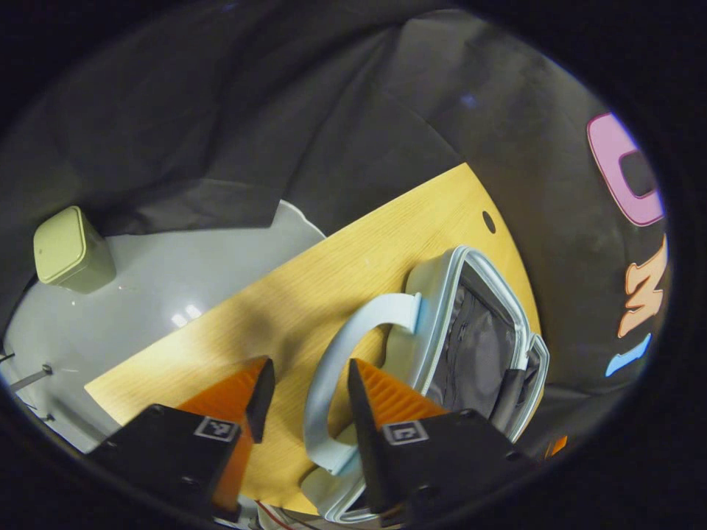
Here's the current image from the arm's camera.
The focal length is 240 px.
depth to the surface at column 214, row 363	13cm
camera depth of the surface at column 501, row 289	24cm
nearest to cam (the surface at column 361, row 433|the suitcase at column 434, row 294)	the surface at column 361, row 433
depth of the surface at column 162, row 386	10cm
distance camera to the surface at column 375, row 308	16cm
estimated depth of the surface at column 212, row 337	14cm
